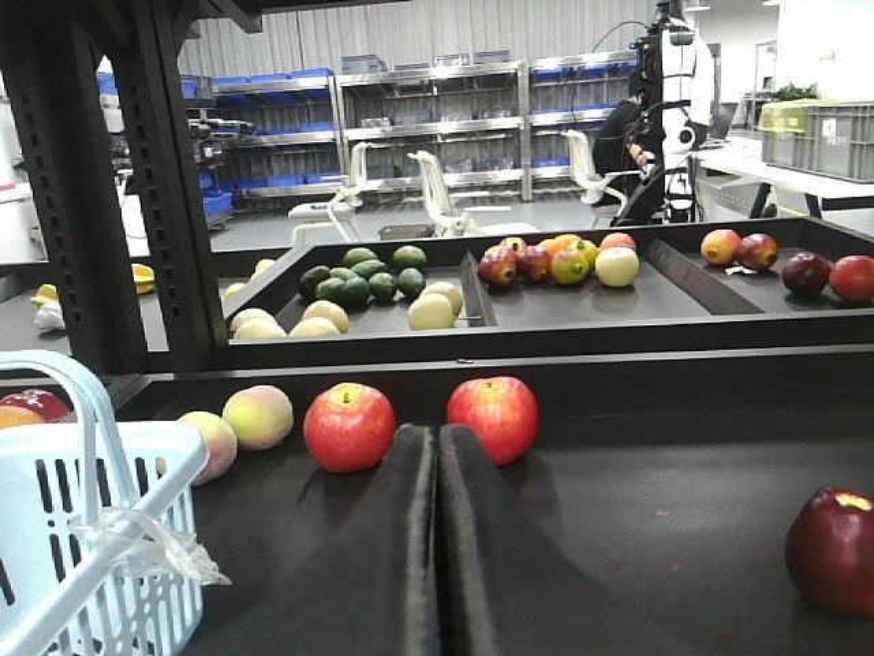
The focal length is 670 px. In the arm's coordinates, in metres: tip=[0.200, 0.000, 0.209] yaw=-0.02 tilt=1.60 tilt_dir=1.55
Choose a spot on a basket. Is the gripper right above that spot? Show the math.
Basket: at (71, 604)
Where the gripper would land: below the picture
Error right in the picture ≈ -0.186 m
Error up in the picture ≈ 0.169 m
Picture right, in the arm's axes = (cos(yaw), sin(yaw)) = (cos(-0.02), sin(-0.02)) = (1.000, -0.020)
Picture up, in the arm's axes = (-sin(yaw), cos(yaw)) = (0.020, 1.000)
Move = error right · picture right + error up · picture up = -0.186 · (1.000, -0.020) + 0.169 · (0.020, 1.000) = (-0.183, 0.173) m
New position = tip + move = (0.200, 0.000) + (-0.183, 0.173) = (0.017, 0.173) m
Distance to move = √((-0.183)² + 0.173²) = 0.252 m
Lined up (within 0.02 m)? 0.252 ≥ 0.02, so no
